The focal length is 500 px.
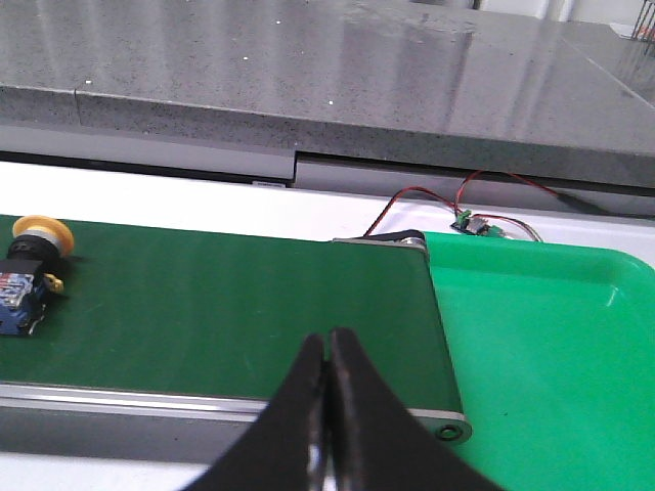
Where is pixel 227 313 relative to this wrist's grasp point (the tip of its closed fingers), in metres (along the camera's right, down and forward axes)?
(-0.067, 0.021, 0.216)

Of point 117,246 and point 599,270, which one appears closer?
point 117,246

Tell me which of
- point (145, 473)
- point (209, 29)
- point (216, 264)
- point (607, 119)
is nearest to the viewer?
point (145, 473)

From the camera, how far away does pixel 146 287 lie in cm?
34.3

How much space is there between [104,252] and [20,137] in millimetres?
290

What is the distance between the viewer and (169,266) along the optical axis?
1.186 feet

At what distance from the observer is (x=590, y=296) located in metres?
0.482

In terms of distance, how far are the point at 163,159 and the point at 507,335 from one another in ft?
1.345

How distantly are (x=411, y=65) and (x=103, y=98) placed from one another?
15.85 inches

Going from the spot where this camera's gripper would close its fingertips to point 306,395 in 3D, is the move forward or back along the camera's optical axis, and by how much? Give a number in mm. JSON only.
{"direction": "back", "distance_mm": 33}

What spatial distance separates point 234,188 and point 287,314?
274mm

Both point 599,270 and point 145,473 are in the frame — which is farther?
point 599,270

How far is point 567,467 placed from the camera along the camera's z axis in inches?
13.20

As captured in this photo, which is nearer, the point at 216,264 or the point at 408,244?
the point at 216,264

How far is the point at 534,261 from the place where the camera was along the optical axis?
487 millimetres

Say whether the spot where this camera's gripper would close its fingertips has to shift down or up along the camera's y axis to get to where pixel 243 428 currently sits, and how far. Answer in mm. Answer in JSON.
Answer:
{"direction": "down", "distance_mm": 82}

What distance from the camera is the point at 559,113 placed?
61.2cm

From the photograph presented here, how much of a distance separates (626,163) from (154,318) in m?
0.504

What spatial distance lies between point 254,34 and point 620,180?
52.0 centimetres

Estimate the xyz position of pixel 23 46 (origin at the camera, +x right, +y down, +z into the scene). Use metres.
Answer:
(-0.358, -0.223, 0.604)

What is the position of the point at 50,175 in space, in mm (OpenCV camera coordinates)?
(-302, -64, 562)

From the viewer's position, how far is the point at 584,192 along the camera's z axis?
0.592 meters

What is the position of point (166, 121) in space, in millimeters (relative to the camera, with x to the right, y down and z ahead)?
(-167, -119, 534)

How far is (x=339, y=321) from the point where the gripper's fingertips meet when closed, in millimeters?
222

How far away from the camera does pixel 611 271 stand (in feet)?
1.608

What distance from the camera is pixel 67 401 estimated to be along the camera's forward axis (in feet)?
0.920

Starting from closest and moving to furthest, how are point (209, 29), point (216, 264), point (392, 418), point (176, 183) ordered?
point (392, 418) → point (216, 264) → point (176, 183) → point (209, 29)
